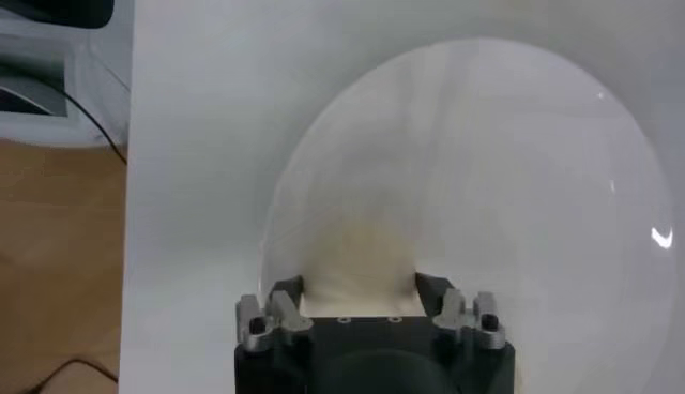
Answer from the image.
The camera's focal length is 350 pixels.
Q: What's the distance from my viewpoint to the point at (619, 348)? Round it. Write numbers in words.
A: Twenty-nine centimetres
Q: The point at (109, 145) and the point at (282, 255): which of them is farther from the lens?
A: The point at (109, 145)
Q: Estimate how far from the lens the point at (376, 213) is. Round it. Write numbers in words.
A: Twenty-five centimetres
